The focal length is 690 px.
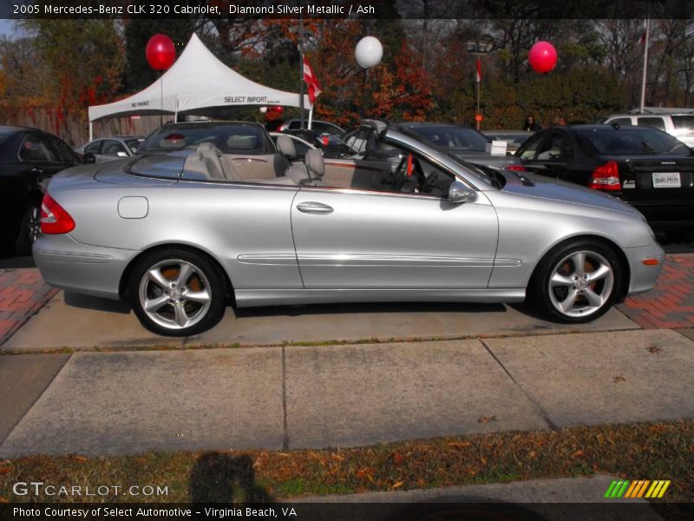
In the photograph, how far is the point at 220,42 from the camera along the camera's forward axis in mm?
32438

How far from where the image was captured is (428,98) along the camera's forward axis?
28.8 metres

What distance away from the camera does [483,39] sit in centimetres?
2902

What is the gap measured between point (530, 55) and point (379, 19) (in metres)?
9.73

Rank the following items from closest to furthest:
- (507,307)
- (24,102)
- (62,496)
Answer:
(62,496) < (507,307) < (24,102)

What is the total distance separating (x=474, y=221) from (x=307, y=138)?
41.5 ft

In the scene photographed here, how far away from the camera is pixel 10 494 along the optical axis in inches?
120

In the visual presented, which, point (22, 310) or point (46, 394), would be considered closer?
point (46, 394)

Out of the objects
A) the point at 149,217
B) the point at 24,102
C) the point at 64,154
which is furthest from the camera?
the point at 24,102

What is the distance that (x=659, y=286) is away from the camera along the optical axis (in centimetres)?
610

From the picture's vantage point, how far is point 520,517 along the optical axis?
2914 millimetres

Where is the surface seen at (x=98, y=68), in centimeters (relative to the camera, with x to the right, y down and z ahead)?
(-1110, -858, 3080)

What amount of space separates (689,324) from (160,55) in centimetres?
1850

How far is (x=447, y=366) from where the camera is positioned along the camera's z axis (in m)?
4.43

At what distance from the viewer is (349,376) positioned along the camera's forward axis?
169 inches

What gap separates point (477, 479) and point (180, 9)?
3069 centimetres

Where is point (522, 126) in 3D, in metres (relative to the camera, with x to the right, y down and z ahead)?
(7.28, -5.56, 28.59)

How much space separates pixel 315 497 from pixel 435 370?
4.93ft

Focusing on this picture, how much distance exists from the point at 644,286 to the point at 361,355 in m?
2.25

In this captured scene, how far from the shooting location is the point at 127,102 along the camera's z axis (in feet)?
53.8

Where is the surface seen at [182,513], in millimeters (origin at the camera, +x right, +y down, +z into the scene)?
(-705, 1085, 2959)

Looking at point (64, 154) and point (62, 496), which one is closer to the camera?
point (62, 496)
